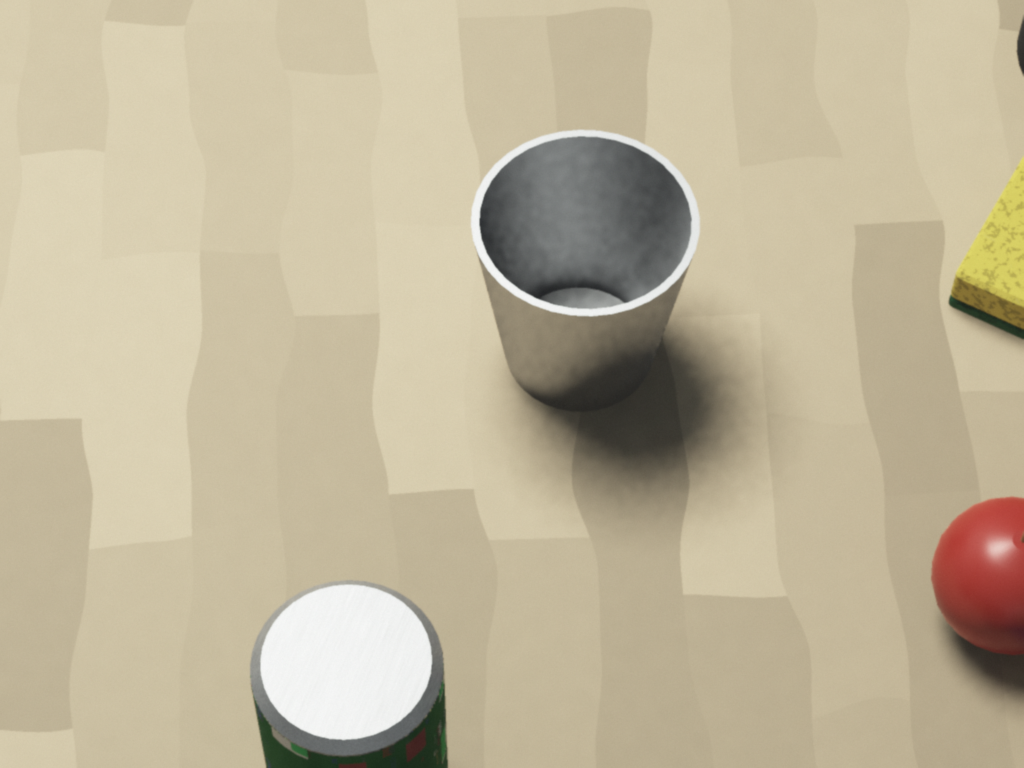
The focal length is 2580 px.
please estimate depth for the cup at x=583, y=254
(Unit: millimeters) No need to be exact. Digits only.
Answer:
1085
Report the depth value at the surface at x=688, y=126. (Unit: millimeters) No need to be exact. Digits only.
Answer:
1153
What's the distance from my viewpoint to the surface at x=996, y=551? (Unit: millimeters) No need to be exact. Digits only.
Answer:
976
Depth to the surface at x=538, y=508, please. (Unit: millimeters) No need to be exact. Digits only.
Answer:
1048
